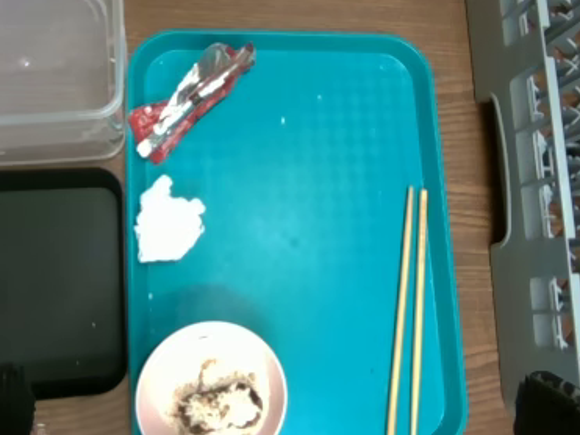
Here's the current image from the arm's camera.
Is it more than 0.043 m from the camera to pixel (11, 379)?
yep
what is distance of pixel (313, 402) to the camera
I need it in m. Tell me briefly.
Roughly 0.466 m.
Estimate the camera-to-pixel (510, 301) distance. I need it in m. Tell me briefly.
Approximately 0.493 m.
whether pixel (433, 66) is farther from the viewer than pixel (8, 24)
yep
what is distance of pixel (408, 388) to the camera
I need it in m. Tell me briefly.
About 0.484 m from the camera.
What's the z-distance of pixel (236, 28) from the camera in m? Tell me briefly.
It's roughly 0.508 m from the lens.
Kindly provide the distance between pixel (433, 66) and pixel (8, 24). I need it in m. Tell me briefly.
roughly 0.424 m
